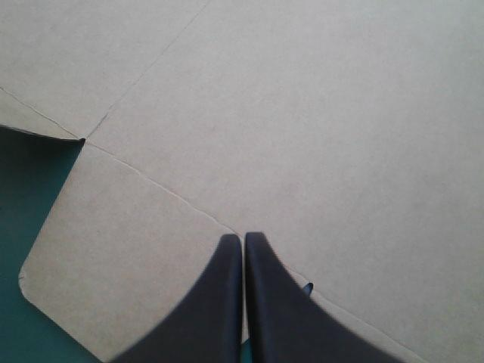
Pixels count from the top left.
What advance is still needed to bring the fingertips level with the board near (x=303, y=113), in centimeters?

16.5 cm or so.

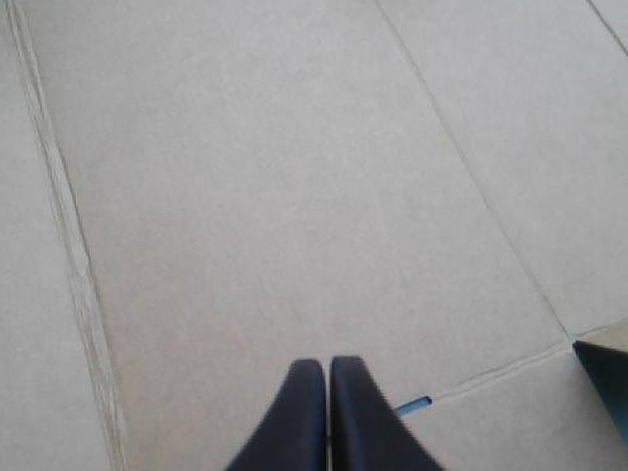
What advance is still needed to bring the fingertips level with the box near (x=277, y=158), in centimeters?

18.9 cm or so.

